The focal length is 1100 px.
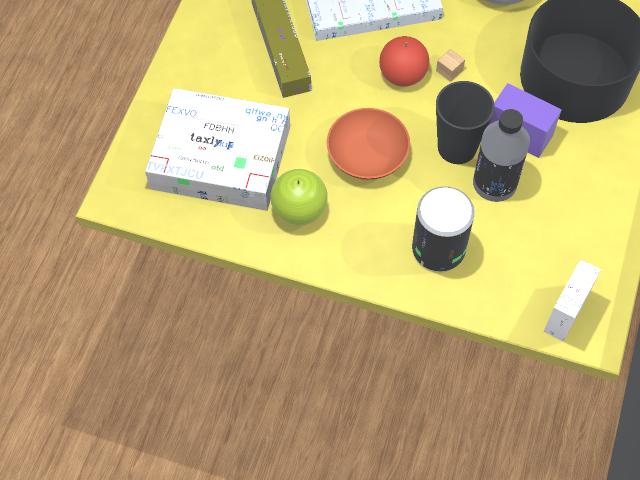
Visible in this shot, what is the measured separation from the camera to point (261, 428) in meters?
2.350

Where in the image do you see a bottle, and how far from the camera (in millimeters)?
(501, 157), 1451 millimeters

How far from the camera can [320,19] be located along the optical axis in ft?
5.486

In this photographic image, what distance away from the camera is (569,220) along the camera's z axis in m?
1.536

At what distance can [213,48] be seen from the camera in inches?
66.16

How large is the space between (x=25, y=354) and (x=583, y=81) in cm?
139.9

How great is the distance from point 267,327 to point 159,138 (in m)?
0.979

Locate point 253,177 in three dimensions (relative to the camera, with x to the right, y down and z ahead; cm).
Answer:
(-9.1, -8.6, 151.5)

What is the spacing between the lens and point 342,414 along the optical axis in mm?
2363

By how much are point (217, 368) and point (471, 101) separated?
1.085m

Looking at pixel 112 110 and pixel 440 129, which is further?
pixel 112 110

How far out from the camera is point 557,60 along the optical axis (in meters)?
1.659

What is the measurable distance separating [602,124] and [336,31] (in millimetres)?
420

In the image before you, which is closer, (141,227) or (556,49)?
(141,227)

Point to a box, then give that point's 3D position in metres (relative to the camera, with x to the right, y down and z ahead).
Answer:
(219,149), at (-0.140, -0.126, 1.537)

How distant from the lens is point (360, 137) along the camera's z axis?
159.8cm

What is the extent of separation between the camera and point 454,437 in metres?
2.337

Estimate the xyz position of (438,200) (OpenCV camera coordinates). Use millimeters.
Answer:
(153, -51, 1426)

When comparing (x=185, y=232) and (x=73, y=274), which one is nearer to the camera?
(x=185, y=232)
